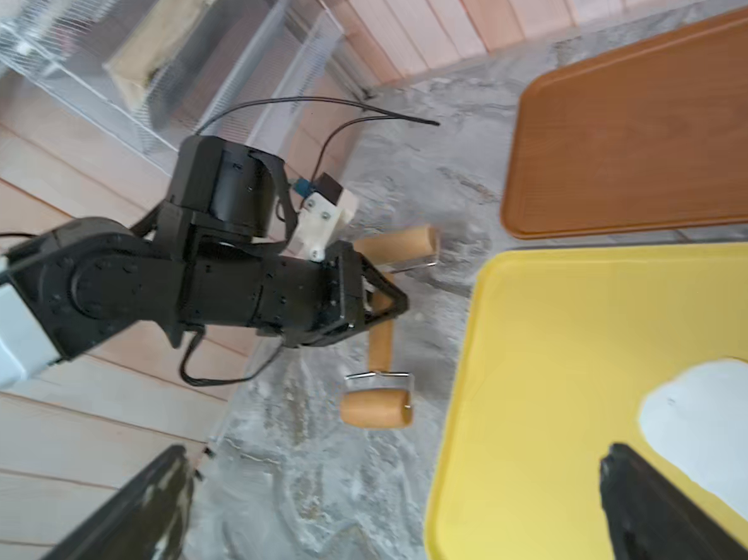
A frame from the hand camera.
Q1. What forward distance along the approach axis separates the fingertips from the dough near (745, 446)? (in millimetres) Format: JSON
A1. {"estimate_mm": 123}

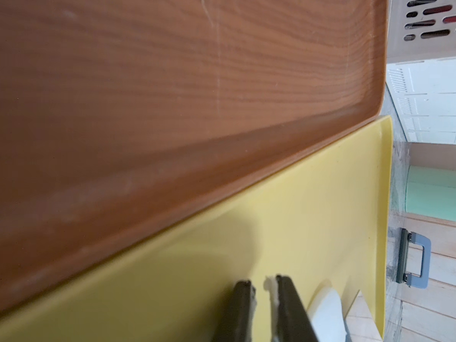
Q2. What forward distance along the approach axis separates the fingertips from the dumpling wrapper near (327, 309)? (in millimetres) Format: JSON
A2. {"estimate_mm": 41}

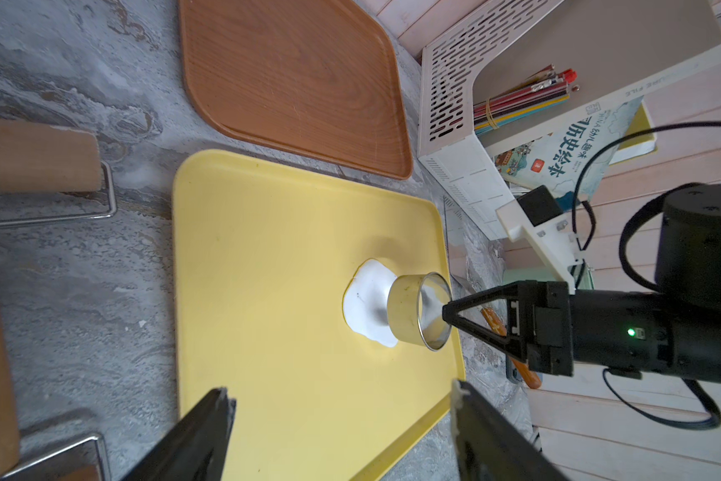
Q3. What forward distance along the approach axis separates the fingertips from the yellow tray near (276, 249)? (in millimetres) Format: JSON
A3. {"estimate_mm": 141}

